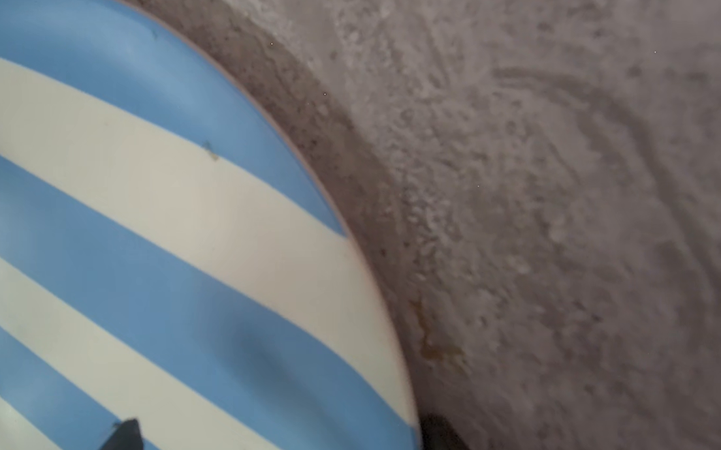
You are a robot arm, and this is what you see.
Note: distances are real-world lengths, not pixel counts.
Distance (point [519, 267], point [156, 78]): 79 millimeters
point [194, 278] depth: 104 millimeters
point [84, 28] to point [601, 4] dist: 96 millimeters
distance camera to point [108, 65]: 87 millimeters
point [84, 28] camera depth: 84 millimeters
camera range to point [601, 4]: 71 millimeters
